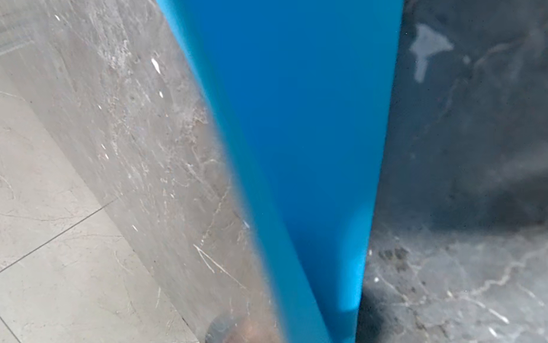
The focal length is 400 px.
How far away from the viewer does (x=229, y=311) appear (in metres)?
0.34

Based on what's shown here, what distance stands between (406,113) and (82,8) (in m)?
0.19

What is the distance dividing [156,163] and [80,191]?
0.48 m

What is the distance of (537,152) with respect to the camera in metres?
0.07

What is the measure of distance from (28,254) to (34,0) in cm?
47.4

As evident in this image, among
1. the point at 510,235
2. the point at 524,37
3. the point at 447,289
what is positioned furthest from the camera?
the point at 447,289

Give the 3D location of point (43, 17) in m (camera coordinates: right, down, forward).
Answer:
(-0.141, -0.090, 0.277)

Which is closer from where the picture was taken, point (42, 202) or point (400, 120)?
point (400, 120)

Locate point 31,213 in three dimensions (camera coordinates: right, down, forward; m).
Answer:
(-0.354, 0.059, 0.657)

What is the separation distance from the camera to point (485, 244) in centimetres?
8.6

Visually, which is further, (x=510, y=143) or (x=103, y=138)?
(x=103, y=138)

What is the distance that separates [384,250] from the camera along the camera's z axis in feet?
0.39

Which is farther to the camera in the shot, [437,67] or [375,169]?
[375,169]

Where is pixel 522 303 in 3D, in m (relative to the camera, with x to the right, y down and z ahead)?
(0.059, 0.029, 0.086)

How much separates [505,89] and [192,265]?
1.039 ft

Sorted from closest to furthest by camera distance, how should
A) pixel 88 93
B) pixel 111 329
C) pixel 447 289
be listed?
pixel 447 289, pixel 88 93, pixel 111 329

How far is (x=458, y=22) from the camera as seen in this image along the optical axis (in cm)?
6.6

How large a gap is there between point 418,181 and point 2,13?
1.340 feet

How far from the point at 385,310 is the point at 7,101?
2.335 ft

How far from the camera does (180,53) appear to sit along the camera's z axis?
0.510ft

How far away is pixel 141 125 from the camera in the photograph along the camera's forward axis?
243 mm

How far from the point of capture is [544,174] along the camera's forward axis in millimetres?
67

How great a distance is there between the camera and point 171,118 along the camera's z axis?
0.653 feet
